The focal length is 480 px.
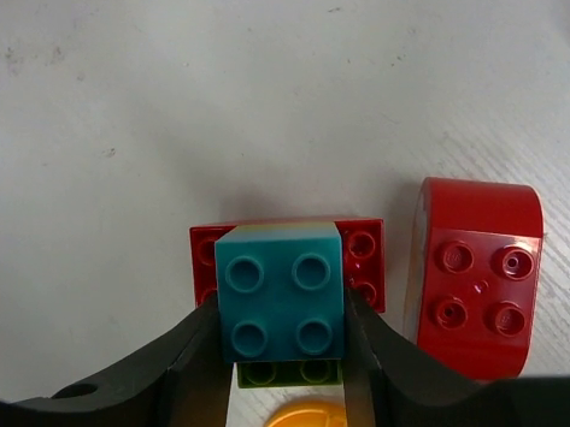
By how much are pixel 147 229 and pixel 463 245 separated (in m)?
0.12

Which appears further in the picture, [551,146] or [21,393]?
[21,393]

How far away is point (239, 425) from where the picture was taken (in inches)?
7.08

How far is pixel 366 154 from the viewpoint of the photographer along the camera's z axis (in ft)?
0.57

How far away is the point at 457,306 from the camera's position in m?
0.13

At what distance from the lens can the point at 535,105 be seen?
0.540 ft

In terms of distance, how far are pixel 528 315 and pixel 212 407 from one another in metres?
0.09

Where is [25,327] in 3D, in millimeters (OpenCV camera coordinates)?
(-104, 46, 192)

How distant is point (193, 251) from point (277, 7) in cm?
9.4

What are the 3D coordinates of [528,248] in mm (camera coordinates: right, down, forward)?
(68, 10, 129)

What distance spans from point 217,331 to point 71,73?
12.9cm

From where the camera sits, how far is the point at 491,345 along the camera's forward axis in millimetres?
131

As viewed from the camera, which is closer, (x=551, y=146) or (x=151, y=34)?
(x=551, y=146)

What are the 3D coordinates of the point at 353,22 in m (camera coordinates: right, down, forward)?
(0.025, -0.069, 0.174)

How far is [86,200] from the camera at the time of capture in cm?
18.8

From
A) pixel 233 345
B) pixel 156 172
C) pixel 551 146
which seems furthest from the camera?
pixel 156 172

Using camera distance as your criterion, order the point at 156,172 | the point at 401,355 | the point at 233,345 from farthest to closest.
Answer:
the point at 156,172
the point at 233,345
the point at 401,355

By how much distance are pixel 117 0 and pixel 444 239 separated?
150mm

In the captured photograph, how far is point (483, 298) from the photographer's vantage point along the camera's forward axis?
0.13 metres

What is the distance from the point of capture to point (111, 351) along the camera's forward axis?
187 millimetres

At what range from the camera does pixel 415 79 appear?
0.17 meters

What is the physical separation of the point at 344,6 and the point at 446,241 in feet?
0.31

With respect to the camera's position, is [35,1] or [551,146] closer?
[551,146]
